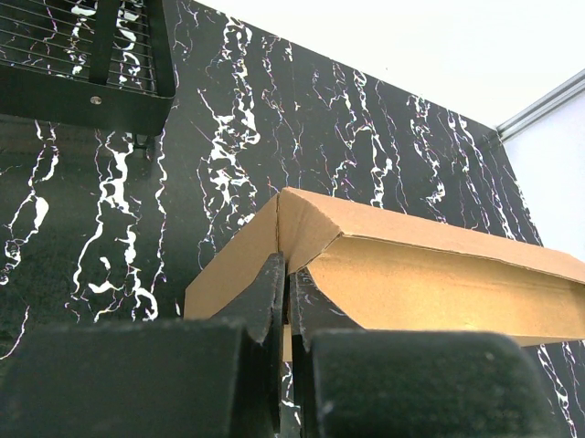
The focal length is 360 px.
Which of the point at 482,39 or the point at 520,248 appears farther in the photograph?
the point at 482,39

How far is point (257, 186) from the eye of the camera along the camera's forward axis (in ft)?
1.284

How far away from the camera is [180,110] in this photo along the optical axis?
384 millimetres

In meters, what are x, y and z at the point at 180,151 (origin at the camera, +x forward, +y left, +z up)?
(0.363, 0.116, 0.073)

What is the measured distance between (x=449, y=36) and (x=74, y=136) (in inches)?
22.69

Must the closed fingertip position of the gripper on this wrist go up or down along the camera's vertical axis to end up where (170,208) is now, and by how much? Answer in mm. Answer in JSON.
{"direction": "up", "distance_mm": 32}

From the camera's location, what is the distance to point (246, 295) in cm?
10.0

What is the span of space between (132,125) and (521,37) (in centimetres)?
64.4

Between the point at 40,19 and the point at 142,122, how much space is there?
16.6 centimetres

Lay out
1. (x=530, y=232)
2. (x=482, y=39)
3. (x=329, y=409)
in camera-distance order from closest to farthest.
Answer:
(x=329, y=409) → (x=482, y=39) → (x=530, y=232)

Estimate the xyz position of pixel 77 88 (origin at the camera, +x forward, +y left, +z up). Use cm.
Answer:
(26.4, 16.2, 10.1)

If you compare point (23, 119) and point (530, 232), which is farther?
point (530, 232)

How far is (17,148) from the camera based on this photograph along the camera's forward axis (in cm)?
29.0

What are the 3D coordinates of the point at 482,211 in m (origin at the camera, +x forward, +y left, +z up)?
(0.594, -0.316, 0.019)

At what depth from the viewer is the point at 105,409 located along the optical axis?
1.15 inches

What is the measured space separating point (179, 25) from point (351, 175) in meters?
0.288

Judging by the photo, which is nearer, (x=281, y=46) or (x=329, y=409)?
(x=329, y=409)

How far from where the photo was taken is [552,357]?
20.43 inches

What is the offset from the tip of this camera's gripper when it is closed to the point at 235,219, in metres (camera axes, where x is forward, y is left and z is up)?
(0.211, 0.057, 0.022)

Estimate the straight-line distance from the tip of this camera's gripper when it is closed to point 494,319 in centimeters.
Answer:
13.4

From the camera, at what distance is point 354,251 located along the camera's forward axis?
0.174 m

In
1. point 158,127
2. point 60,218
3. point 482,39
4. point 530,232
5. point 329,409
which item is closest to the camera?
point 329,409

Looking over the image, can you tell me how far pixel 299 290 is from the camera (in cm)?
10.5

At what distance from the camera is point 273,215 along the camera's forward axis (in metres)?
0.159

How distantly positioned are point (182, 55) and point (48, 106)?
0.633 feet

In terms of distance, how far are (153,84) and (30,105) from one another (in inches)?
5.41

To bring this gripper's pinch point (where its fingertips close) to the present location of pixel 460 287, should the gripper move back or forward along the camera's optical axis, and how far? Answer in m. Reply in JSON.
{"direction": "forward", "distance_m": 0.049}
